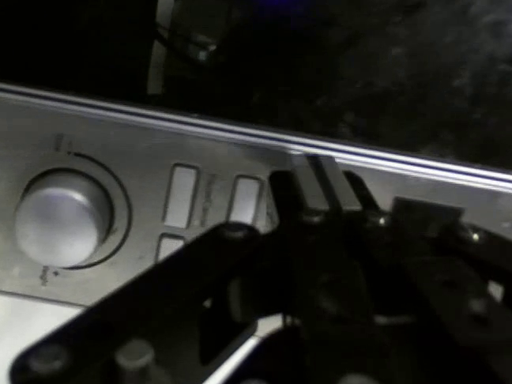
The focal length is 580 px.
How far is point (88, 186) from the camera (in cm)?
19.8
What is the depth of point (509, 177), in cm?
18.9
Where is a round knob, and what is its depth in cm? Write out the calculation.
Location: (65, 208)
Opposite edges: (37, 262), (87, 176)
Span in pixels = √((87 - 37)² + (262 - 176)²) = 99 px
Real span ≈ 3.4 cm
Distance from the camera = focal length · real span / span in pixels = 580 · 3.4 / 99 = 19.9 cm
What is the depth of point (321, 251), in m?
0.11
